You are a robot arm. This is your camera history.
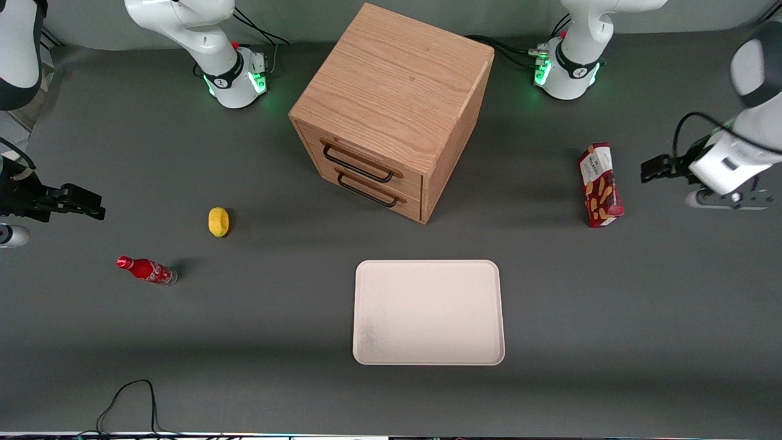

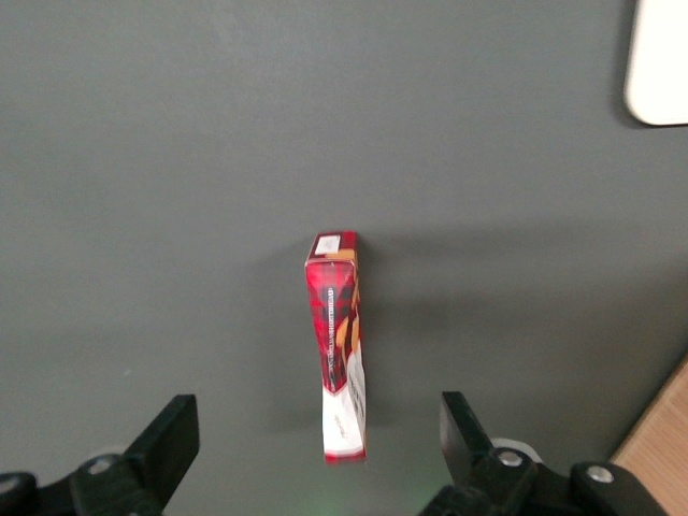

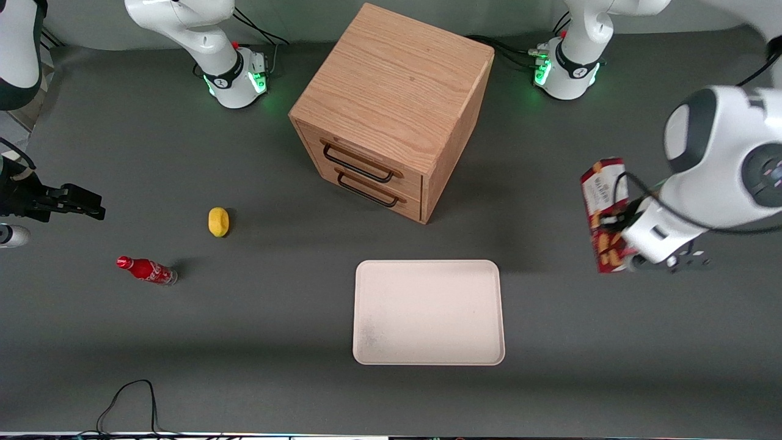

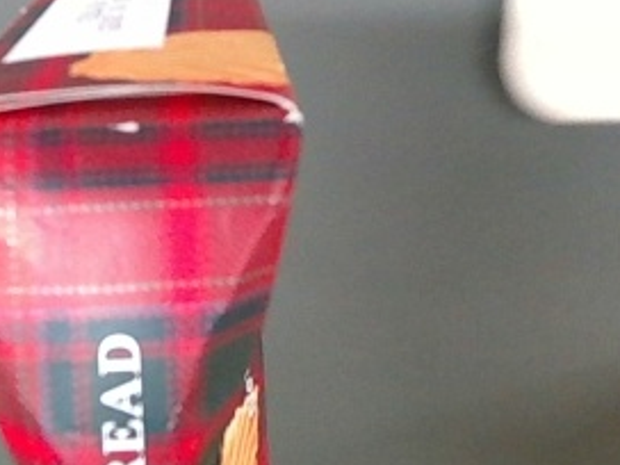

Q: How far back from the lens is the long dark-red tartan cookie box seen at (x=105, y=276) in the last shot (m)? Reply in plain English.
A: Somewhere near 0.091 metres.
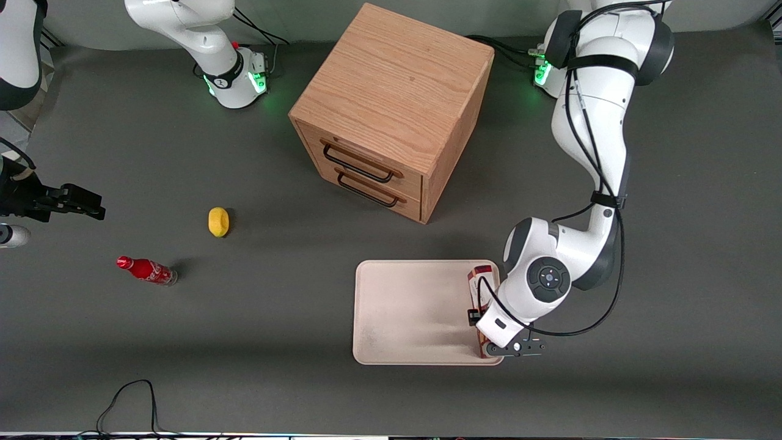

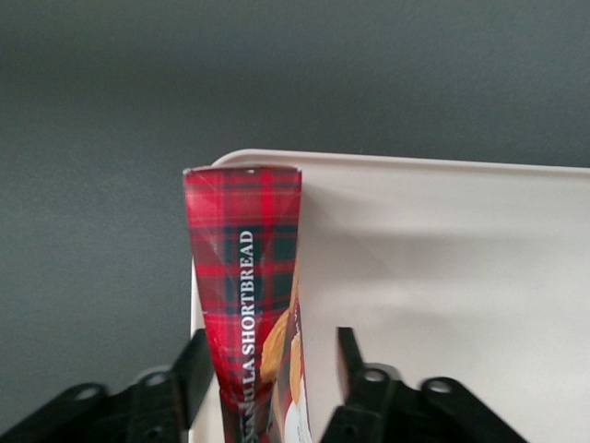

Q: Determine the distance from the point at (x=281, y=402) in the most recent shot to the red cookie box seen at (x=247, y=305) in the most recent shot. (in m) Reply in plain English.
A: roughly 0.042 metres
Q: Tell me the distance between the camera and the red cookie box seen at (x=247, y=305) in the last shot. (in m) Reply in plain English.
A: Maybe 0.113 metres.
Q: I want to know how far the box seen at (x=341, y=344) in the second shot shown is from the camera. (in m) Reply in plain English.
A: The box seen at (x=341, y=344) in the second shot shown sits about 0.341 metres away.
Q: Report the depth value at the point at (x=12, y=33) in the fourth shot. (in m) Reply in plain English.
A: 0.113 metres from the camera.
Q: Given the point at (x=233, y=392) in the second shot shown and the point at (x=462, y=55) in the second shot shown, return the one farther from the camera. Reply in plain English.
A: The point at (x=233, y=392) in the second shot shown is the more distant one.
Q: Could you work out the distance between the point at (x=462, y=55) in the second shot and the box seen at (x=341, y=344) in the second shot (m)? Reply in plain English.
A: They're about 0.285 metres apart.
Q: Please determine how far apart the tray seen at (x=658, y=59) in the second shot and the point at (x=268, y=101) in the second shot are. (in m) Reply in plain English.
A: I'd say 0.364 metres.
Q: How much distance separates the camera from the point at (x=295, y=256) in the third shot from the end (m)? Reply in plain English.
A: Its depth is about 0.465 metres.
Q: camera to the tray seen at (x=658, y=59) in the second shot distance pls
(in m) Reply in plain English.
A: It's roughly 0.384 metres from the lens.
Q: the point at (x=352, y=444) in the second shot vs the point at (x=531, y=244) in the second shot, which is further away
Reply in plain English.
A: The farther one is the point at (x=531, y=244) in the second shot.
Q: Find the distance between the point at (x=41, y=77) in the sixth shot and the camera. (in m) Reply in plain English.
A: Roughly 0.210 metres from the viewpoint.
